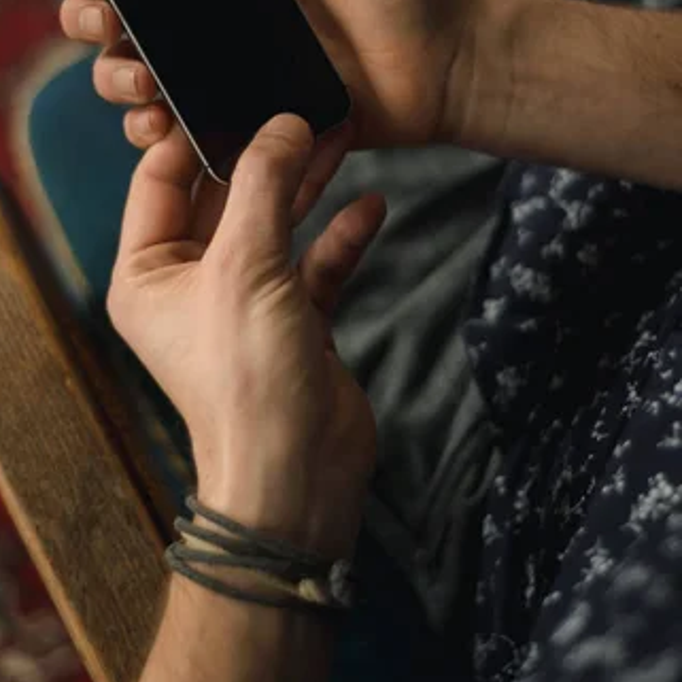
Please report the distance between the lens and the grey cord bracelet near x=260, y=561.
about 573mm
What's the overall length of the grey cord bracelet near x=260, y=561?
about 67mm
